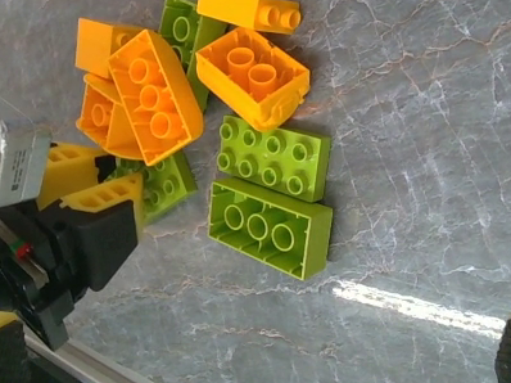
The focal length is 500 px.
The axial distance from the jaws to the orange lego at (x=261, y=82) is 0.161 m.
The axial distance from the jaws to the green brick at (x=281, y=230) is 0.132 m.
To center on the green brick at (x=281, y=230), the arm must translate right.
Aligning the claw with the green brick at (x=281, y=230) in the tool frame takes 0.010 m right and 0.070 m down.
